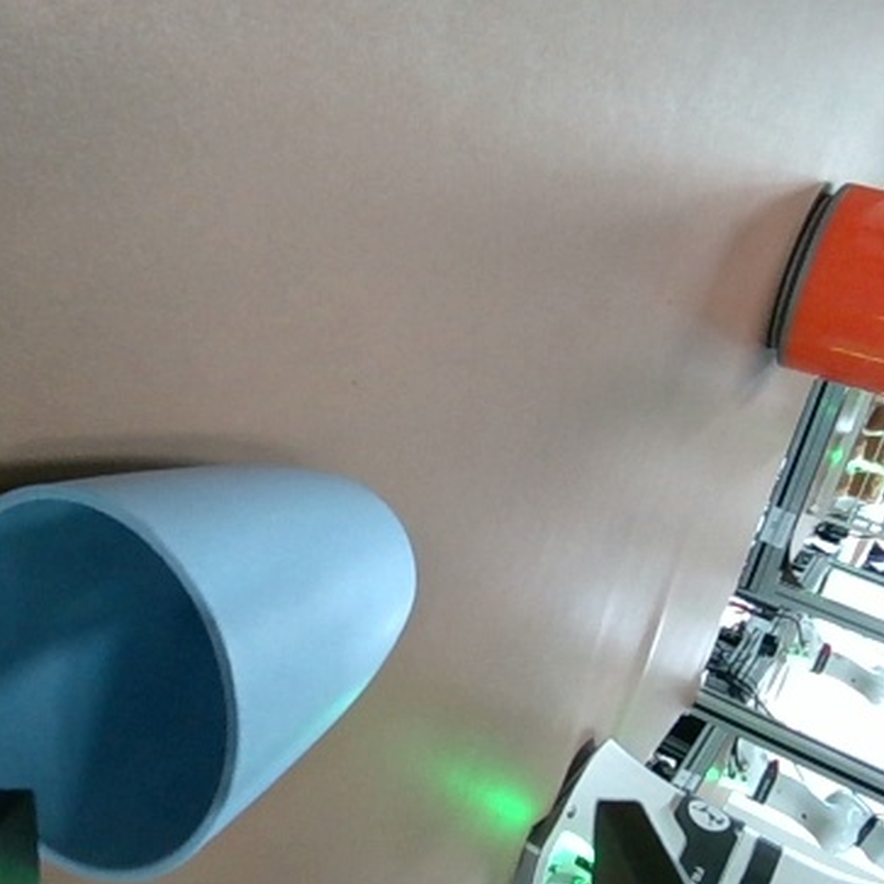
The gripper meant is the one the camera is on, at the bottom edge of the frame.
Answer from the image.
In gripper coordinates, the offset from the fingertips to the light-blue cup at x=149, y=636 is 4.7 cm left, 2.0 cm up and 7.5 cm forward.
